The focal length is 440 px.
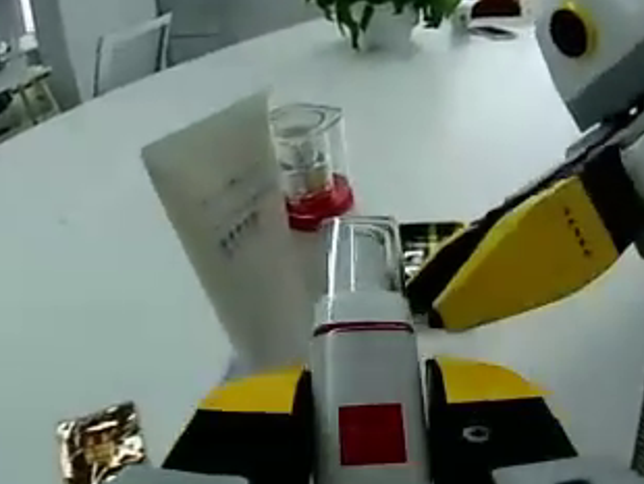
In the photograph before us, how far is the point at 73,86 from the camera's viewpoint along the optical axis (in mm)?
2322

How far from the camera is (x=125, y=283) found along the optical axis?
0.375m

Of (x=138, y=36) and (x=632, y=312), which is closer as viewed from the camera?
(x=632, y=312)

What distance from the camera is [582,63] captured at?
0.507 feet

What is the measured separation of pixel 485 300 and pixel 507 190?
0.343 metres

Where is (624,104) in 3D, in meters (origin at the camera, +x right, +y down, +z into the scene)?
(0.127, -0.053, 0.146)

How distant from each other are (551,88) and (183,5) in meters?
3.274

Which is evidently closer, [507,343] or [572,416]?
[572,416]

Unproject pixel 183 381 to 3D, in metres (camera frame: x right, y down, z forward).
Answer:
(-0.095, 0.098, 0.283)

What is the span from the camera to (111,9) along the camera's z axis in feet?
7.552

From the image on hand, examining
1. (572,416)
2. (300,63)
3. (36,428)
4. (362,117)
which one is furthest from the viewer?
(300,63)

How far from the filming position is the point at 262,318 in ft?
0.618

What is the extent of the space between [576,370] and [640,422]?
0.058 metres

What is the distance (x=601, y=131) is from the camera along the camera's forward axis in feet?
0.531

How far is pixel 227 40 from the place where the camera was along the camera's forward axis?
9.891 feet

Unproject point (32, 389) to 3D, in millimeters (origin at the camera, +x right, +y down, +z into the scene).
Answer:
(-227, 127, 277)

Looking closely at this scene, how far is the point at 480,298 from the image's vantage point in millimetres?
110

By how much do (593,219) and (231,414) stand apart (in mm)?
104

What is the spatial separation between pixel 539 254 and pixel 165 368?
26.7cm

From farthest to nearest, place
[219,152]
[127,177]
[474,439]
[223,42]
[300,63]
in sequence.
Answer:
1. [223,42]
2. [300,63]
3. [127,177]
4. [219,152]
5. [474,439]

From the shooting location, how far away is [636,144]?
0.101 m

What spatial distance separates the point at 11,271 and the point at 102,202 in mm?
155

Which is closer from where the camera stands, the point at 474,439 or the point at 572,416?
the point at 474,439
